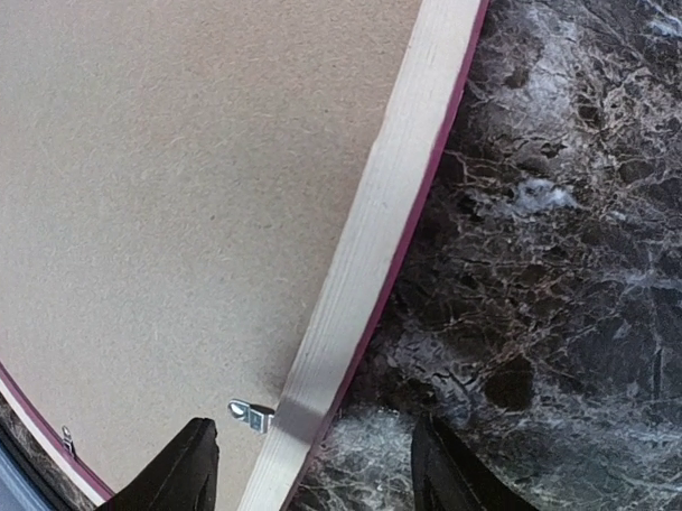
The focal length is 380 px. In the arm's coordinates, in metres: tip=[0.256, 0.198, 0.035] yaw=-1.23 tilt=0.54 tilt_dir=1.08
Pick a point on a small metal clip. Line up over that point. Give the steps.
Small metal clip: pixel (258, 416)
Going straight down, the gripper lands at: (332, 415)
Offset right in the image ≈ -0.028 m
Offset up in the image ≈ -0.008 m
Image right, in the arm's axes = (cos(yaw), sin(yaw)) = (cos(-1.23), sin(-1.23)) = (0.334, -0.942)
Image up, in the arm's axes = (-sin(yaw), cos(yaw)) = (0.942, 0.334)
Move = offset right * image right + offset up * image up = -0.028 * (0.334, -0.942) + (-0.008) * (0.942, 0.334) = (-0.017, 0.024) m
Goal = tip + move = (0.256, 0.198) + (-0.017, 0.024) = (0.239, 0.222) m
Distance to move = sqrt((-0.017)^2 + 0.024^2) = 0.029 m
Already lined up (within 0.02 m)? 0.029 >= 0.02, so no
